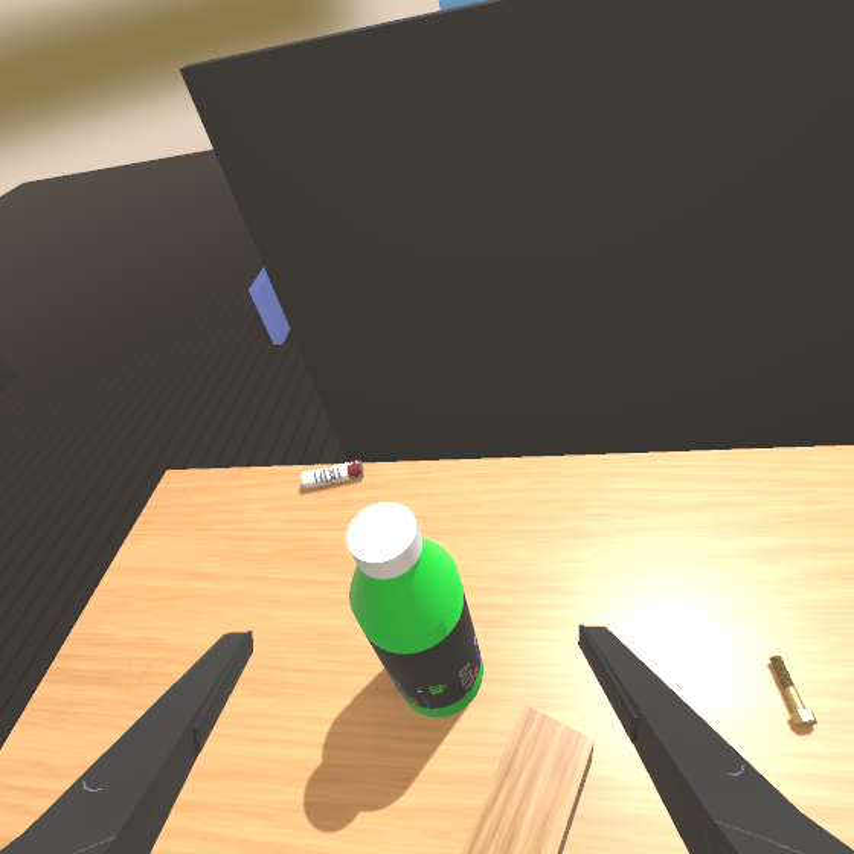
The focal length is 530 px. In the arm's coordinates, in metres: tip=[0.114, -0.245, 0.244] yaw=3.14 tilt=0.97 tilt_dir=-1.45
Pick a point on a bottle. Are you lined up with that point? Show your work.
Bottle: pixel (414, 610)
Where the gripper would land, going straight down: (492, 808)
Offset right in the picture ≈ -0.017 m
Offset up in the picture ≈ 0.051 m
Picture right, in the arm's axes = (cos(yaw), sin(yaw)) = (cos(3.14), sin(3.14)) = (-1.000, 0.002)
Picture up, in the arm's axes = (-sin(yaw), cos(yaw)) = (-0.002, -1.000)
Move = offset right · picture right + offset up · picture up = -0.017 · (-1.000, 0.002) + 0.051 · (-0.002, -1.000) = (0.017, -0.051) m
New position = tip + move = (0.114, -0.245) + (0.017, -0.051) = (0.131, -0.296) m
Length of the move = √(0.017² + (-0.051)²) = 0.054 m
Lined up (within 0.02 m)? 0.054 ≥ 0.02, so no
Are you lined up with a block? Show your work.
Block: pixel (532, 789)
Where the gripper would land, going straight down: (492, 808)
Offset right in the picture ≈ 0.022 m
Offset up in the picture ≈ 0.000 m
Picture right, in the arm's axes = (cos(yaw), sin(yaw)) = (cos(3.14), sin(3.14)) = (-1.000, 0.002)
Picture up, in the arm's axes = (-sin(yaw), cos(yaw)) = (-0.002, -1.000)
Move = offset right · picture right + offset up · picture up = 0.022 · (-1.000, 0.002) + 0.000 · (-0.002, -1.000) = (-0.022, 0.000) m
New position = tip + move = (0.114, -0.245) + (-0.022, 0.000) = (0.092, -0.245) m
Length of the move = √((-0.022)² + 0.000²) = 0.022 m
Lined up (within 0.02 m)? 0.022 ≥ 0.02, so no
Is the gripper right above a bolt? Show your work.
Bolt: pixel (793, 696)
Where the gripper would land, going straight down: (492, 808)
Offset right in the picture ≈ 0.160 m
Offset up in the picture ≈ 0.036 m
Picture right, in the arm's axes = (cos(yaw), sin(yaw)) = (cos(3.14), sin(3.14)) = (-1.000, 0.002)
Picture up, in the arm's axes = (-sin(yaw), cos(yaw)) = (-0.002, -1.000)
Move = offset right · picture right + offset up · picture up = 0.160 · (-1.000, 0.002) + 0.036 · (-0.002, -1.000) = (-0.160, -0.036) m
New position = tip + move = (0.114, -0.245) + (-0.160, -0.036) = (-0.046, -0.281) m
Length of the move = √((-0.160)² + (-0.036)²) = 0.164 m
Lined up (within 0.02 m)? 0.164 ≥ 0.02, so no
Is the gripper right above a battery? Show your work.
Battery: pixel (333, 475)
Where the gripper would land, going straight down: (492, 808)
Offset right in the picture ≈ -0.103 m
Offset up in the picture ≈ 0.231 m
Picture right, in the arm's axes = (cos(yaw), sin(yaw)) = (cos(3.14), sin(3.14)) = (-1.000, 0.002)
Picture up, in the arm's axes = (-sin(yaw), cos(yaw)) = (-0.002, -1.000)
Move = offset right · picture right + offset up · picture up = -0.103 · (-1.000, 0.002) + 0.231 · (-0.002, -1.000) = (0.103, -0.231) m
New position = tip + move = (0.114, -0.245) + (0.103, -0.231) = (0.217, -0.476) m
Length of the move = √(0.103² + (-0.231)²) = 0.253 m
Lined up (within 0.02 m)? 0.253 ≥ 0.02, so no
